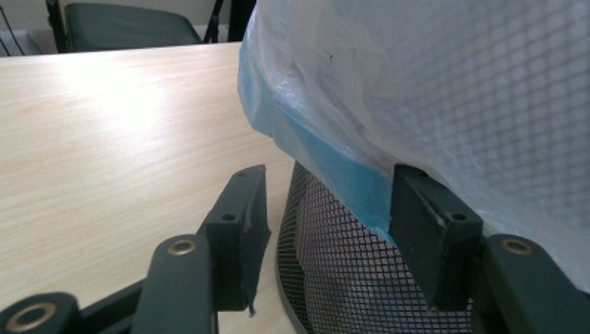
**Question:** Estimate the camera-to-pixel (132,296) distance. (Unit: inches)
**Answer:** Roughly 2.6 inches.

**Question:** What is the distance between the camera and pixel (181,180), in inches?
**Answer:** The depth is 11.6 inches.

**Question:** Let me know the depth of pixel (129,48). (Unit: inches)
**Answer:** 37.0 inches.

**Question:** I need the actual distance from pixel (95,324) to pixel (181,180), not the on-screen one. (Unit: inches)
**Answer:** About 9.6 inches apart.

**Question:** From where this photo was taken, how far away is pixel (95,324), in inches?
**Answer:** It's roughly 2.4 inches from the lens.

